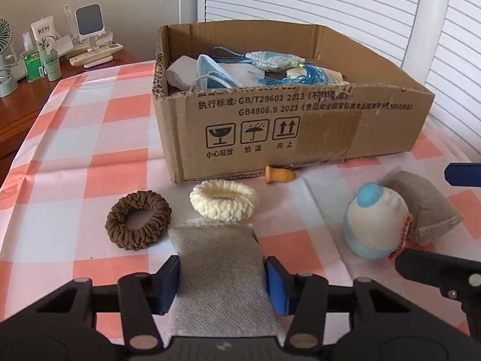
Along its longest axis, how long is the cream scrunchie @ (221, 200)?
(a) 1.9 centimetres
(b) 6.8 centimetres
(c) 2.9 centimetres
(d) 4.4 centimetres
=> d
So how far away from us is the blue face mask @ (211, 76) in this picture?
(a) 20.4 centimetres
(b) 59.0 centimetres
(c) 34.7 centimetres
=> a
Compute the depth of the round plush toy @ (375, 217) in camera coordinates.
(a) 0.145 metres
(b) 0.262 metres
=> a
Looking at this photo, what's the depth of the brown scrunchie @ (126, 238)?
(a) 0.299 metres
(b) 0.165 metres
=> b
